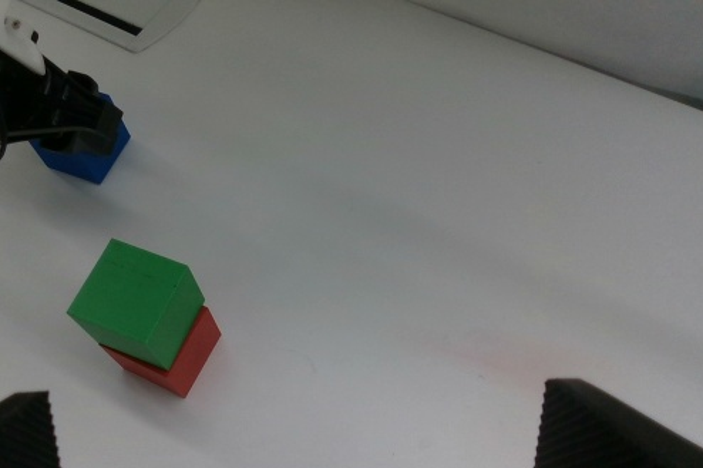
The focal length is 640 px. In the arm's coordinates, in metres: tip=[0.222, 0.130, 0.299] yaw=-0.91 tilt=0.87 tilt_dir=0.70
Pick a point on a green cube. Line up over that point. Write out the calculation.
Green cube: at (137, 303)
Going straight down, the gripper lands: below the image
Gap right in the image: about -0.093 m
Gap up in the image: about 0.118 m
Image right, in the arm's axes = (cos(yaw), sin(yaw)) = (cos(-0.91), sin(-0.91)) = (0.614, -0.790)
Image up, in the arm's axes = (-sin(yaw), cos(yaw)) = (0.790, 0.614)
Move = gap right * image right + gap up * image up = -0.093 * (0.614, -0.790) + 0.118 * (0.790, 0.614) = (0.036, 0.146) m
Goal = tip + move = (0.222, 0.130) + (0.036, 0.146) = (0.258, 0.276) m
Length of the move = sqrt(0.036^2 + 0.146^2) = 0.150 m
Lined up to begin with (within 0.02 m)? 0.150 >= 0.02, so no
